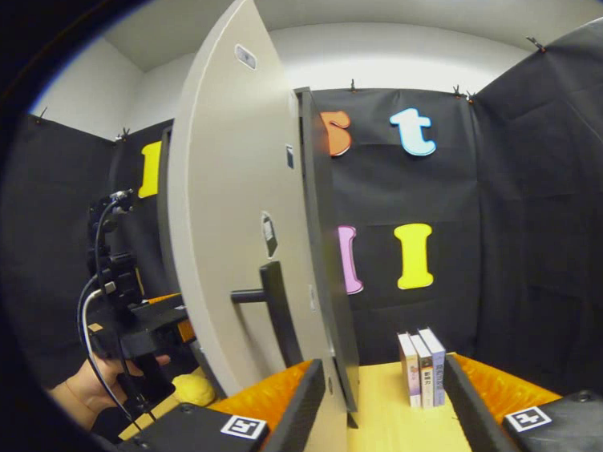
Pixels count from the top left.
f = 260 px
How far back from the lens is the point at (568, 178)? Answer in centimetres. 40.4 cm
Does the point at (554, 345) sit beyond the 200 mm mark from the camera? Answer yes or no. yes
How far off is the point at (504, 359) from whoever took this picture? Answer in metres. 0.659 m
